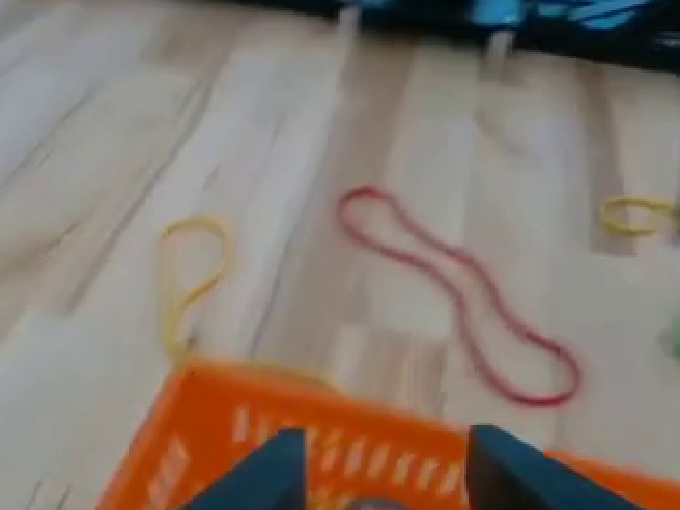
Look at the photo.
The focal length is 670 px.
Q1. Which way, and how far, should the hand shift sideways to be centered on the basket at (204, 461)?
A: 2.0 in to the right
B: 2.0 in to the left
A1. B: 2.0 in to the left

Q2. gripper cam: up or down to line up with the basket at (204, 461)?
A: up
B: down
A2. B: down

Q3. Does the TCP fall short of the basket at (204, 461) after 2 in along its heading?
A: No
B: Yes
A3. B: Yes

